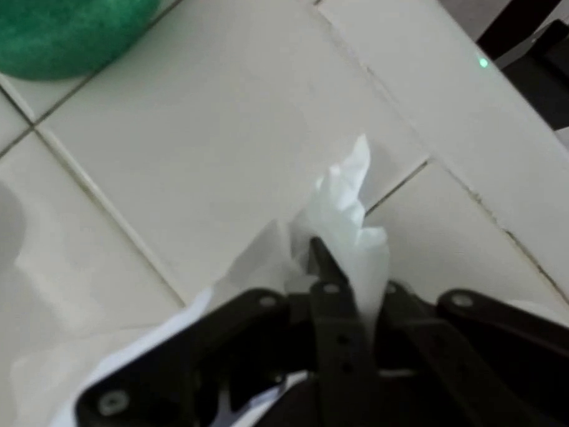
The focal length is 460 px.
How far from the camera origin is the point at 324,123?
0.180 m

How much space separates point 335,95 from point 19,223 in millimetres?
134

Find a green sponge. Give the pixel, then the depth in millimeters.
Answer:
(30, 33), 139 millimeters

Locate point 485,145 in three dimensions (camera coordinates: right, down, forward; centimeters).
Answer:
(7.7, -2.6, 18.2)

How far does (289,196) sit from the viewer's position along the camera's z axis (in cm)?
17.9

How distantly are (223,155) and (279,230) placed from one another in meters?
0.037

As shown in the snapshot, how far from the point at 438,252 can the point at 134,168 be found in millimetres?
122

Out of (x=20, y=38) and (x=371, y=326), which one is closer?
(x=371, y=326)

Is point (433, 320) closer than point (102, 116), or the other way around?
point (433, 320)

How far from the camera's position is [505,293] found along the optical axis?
18.1 cm

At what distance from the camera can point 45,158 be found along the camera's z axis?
0.574 ft

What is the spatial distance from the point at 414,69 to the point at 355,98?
2.5 centimetres

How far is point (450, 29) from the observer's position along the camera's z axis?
7.21 inches

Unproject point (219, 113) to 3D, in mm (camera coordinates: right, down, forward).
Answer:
(-26, -39, 178)

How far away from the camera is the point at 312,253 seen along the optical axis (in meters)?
0.161

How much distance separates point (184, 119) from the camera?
178 millimetres

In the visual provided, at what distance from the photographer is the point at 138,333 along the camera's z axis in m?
0.175

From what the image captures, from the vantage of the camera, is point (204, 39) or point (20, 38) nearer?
point (20, 38)
